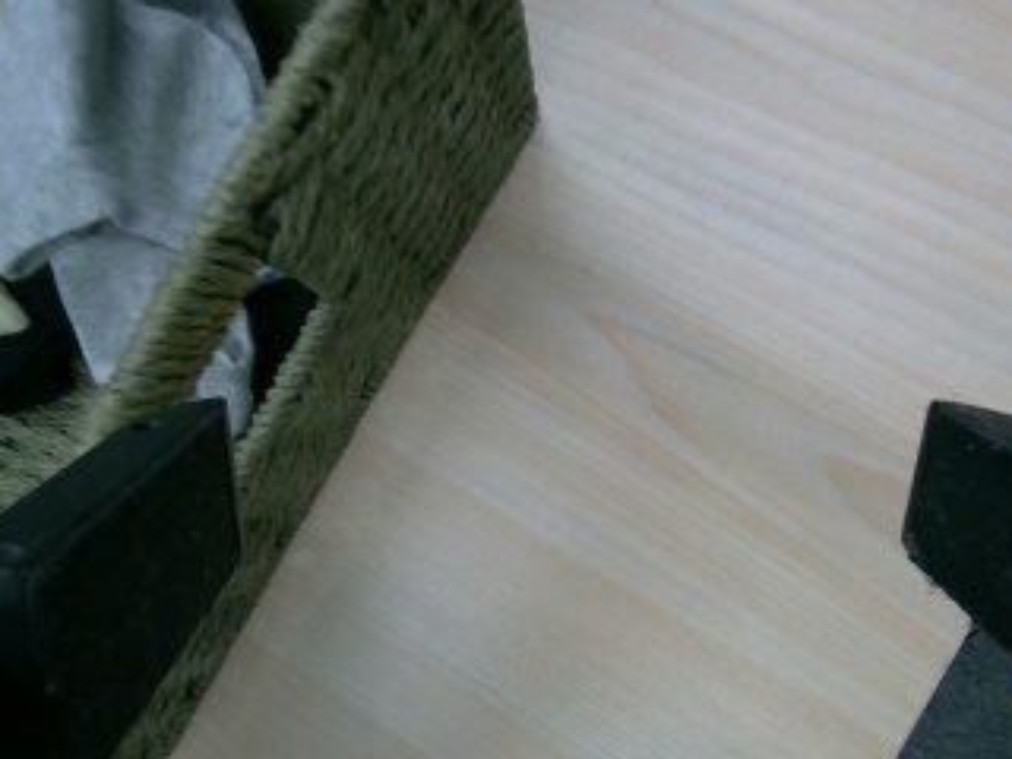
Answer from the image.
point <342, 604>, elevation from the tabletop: 0.0 inches
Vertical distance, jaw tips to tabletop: 4.3 inches
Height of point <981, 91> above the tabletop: 0.0 inches
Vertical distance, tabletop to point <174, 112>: 1.9 inches
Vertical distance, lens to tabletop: 8.8 inches
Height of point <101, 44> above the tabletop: 2.7 inches
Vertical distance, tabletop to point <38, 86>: 2.9 inches
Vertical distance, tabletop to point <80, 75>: 2.9 inches
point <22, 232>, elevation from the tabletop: 3.0 inches
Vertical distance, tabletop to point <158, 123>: 2.1 inches
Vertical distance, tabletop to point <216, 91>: 1.7 inches
